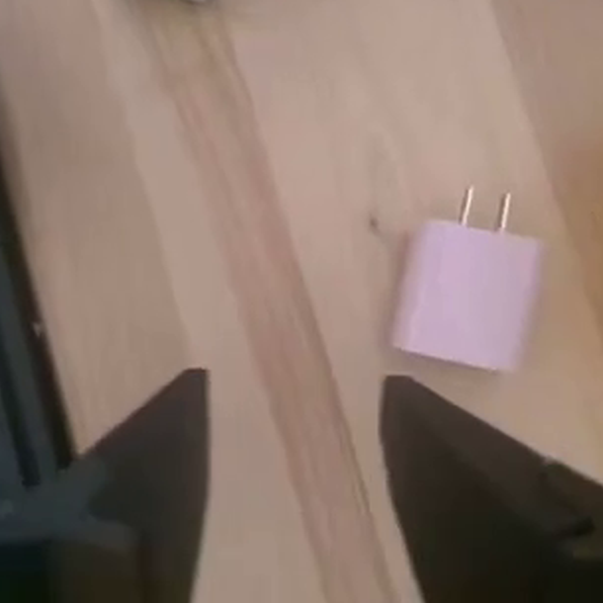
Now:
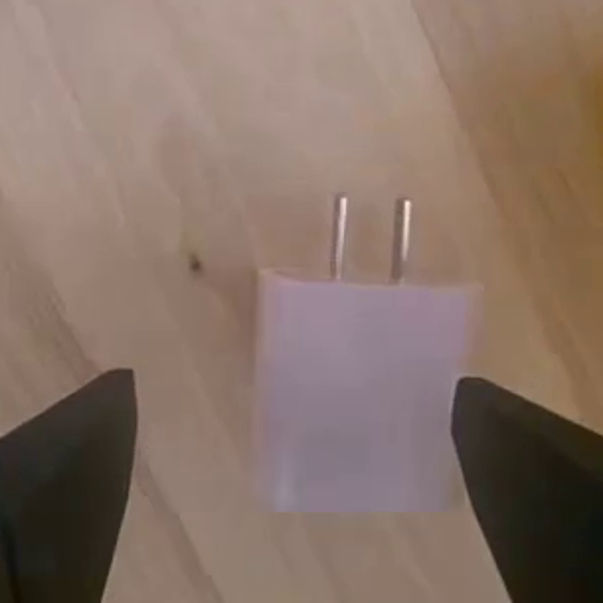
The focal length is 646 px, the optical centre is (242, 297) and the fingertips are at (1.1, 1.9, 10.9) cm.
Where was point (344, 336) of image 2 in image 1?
[462, 257]
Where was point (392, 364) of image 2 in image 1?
[490, 276]
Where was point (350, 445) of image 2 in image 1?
[458, 327]
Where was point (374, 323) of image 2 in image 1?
[482, 250]
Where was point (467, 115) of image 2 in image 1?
[550, 158]
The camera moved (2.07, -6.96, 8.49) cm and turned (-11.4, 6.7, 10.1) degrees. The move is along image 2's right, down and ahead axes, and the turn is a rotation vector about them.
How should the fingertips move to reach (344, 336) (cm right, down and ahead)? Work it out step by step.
In image 1: (462, 257)
Lens distortion: small
Without the rotation = (462, 257) rotated by (11.4, -6.7, -10.1) degrees = (366, 96)
Disparity in y = 96 − 336 = -240 px
Pixels from centre = 96 − 297 = -201 px
Depth = (focal length × move down − pixels from centre × move ahead) / disparity = (646 × (-6.96) − (-201) × 8.49) / (-240) = (-4496.16 − (-1706.49)) / (-240) = -2789.67 / (-240) = 11.6 cm
Right of the camera = (x − centre x) × depth / focal length = (344 − 242) × 11.6 / 646 = 1.8 cm
Down from the camera = (y − centre y) × depth / focal length = (336 − 297) × 11.6 / 646 = 0.7 cm
Offset = (right, down, depth) − fingertips = (1.8, 0.7, 11.6) − (1.1, 1.9, 10.9) = (0.7, -1.2, 0.7) cm
Is that point where the fingertips would close? maybe
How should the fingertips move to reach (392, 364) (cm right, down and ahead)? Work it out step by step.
In image 1: (490, 276)
Lens distortion: small
Without the rotation = (490, 276) rotated by (11.4, -6.7, -10.1) degrees = (395, 111)
Disparity in y = 111 − 364 = -253 px
Pixels from centre = 111 − 297 = -186 px
Depth = (focal length × move down − pixels from centre × move ahead) / disparity = (646 × (-6.96) − (-186) × 8.49) / (-253) = (-4496.16 − (-1579.14)) / (-253) = -2917.02 / (-253) = 11.5 cm
Right of the camera = (x − centre x) × depth / focal length = (392 − 242) × 11.5 / 646 = 2.7 cm
Down from the camera = (y − centre y) × depth / focal length = (364 − 297) × 11.5 / 646 = 1.2 cm
Offset = (right, down, depth) − fingertips = (2.7, 1.2, 11.5) − (1.1, 1.9, 10.9) = (1.6, -0.7, 0.6) cm
Is that point where the fingertips would close? maybe
